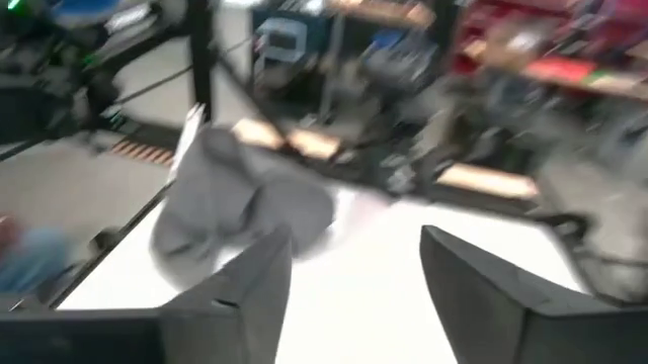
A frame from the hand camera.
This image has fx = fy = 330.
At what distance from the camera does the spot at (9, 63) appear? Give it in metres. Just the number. 0.556
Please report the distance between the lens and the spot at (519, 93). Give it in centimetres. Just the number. 284.5
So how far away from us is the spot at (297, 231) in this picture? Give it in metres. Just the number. 0.492
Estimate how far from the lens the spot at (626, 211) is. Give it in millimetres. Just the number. 2530
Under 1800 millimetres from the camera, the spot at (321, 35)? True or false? false
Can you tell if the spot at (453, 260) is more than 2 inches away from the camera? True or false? true
